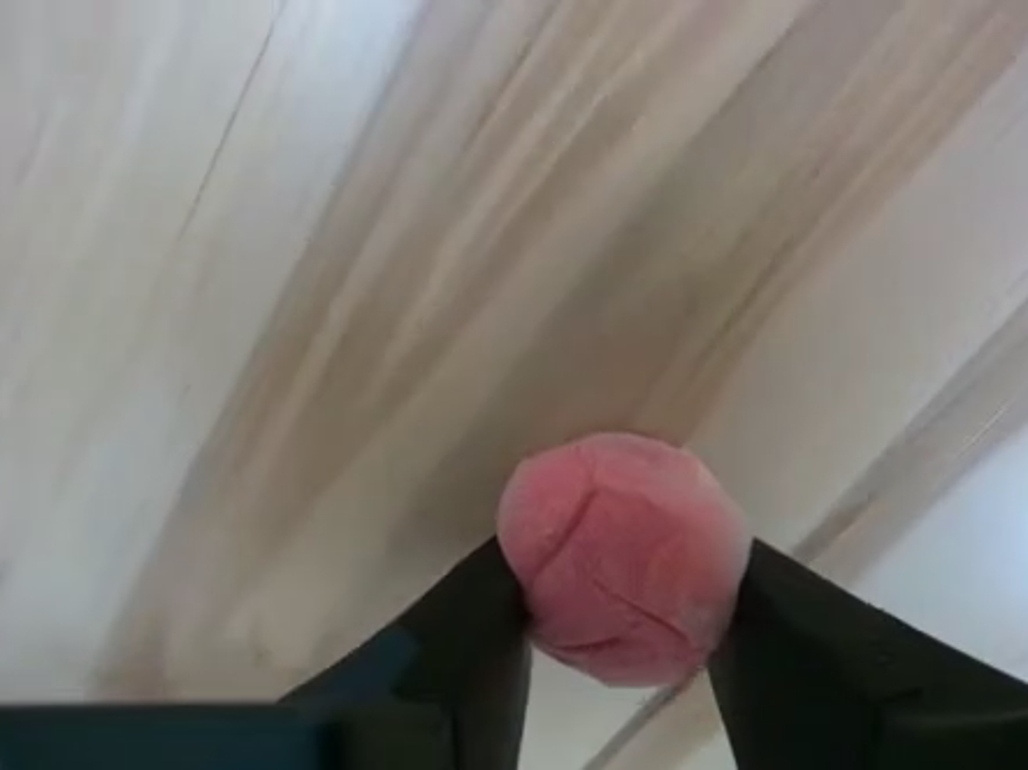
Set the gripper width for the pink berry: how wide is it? The pink berry: about 0.027 m.
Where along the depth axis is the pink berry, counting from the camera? Close to 0.084 m.
